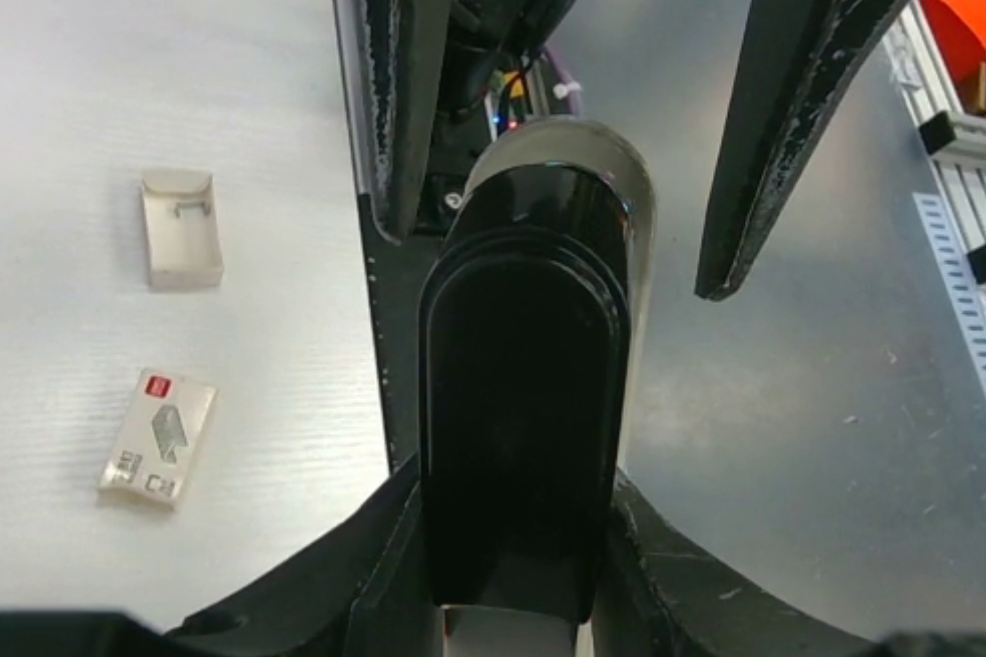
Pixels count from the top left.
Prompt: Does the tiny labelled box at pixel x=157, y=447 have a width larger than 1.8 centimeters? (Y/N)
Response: Y

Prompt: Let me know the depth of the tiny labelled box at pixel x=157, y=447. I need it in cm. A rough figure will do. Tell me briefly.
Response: Roughly 31 centimeters.

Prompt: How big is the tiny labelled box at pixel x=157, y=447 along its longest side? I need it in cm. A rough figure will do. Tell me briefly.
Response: Approximately 5 centimeters.

